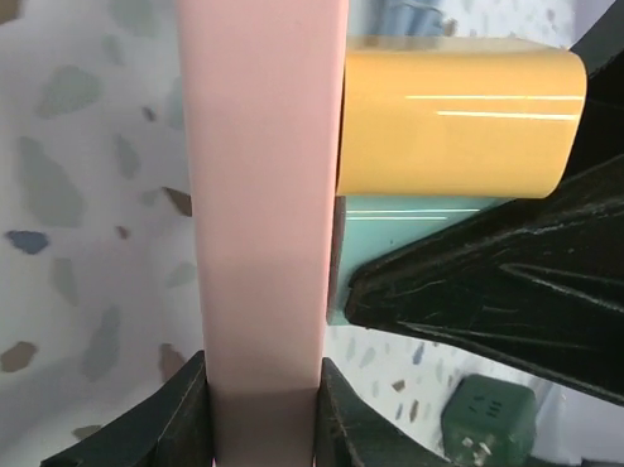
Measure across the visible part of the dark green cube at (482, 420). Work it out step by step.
True size ≈ 7.2 cm
Endpoints: (441, 420), (534, 420)
Size in pixels = 534 - 441 = 93 px
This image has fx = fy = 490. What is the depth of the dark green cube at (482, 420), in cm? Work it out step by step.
Distance = focal length × true size / size in pixels = 490 × 7.2 / 93 = 37.9 cm
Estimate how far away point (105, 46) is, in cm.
14.0
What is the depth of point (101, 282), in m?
0.149
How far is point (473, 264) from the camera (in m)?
0.105
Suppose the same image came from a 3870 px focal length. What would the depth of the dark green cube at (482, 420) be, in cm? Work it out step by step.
Distance = focal length × true size / size in pixels = 3870 × 7.2 / 93 = 299.6 cm
